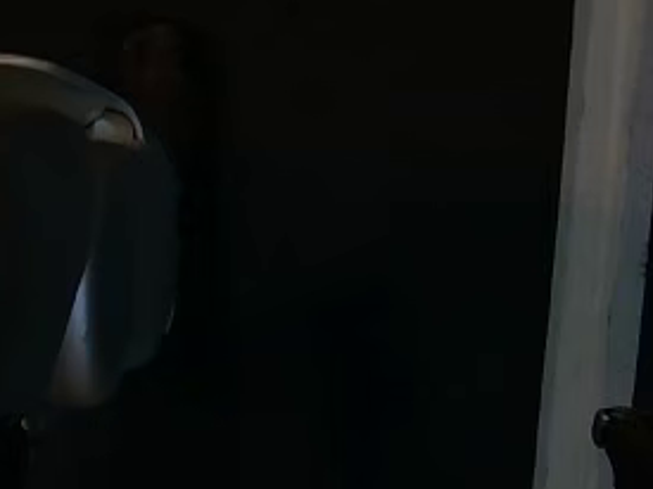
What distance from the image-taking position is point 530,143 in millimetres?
616

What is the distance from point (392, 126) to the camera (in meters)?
0.604

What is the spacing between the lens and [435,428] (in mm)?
653

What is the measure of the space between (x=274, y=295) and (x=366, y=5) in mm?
191

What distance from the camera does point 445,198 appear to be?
24.33 inches

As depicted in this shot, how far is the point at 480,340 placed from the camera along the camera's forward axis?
0.642 meters

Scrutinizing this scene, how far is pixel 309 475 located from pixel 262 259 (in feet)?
0.525

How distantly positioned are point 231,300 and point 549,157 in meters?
0.224

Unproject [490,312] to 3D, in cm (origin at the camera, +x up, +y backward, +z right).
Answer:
(-4.4, -63.8, 10.8)

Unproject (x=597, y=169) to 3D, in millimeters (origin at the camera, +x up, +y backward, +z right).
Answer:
(48, -623, 172)

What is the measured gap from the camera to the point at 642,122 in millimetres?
619

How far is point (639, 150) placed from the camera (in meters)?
0.623

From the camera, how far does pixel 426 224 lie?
620 mm

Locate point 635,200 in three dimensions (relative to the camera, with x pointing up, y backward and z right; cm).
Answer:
(2.9, -63.0, 19.8)

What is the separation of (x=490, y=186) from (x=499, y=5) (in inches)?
4.37

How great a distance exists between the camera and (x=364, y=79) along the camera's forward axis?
1.956ft

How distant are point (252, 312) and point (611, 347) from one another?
24.4 centimetres

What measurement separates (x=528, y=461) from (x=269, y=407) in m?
0.187
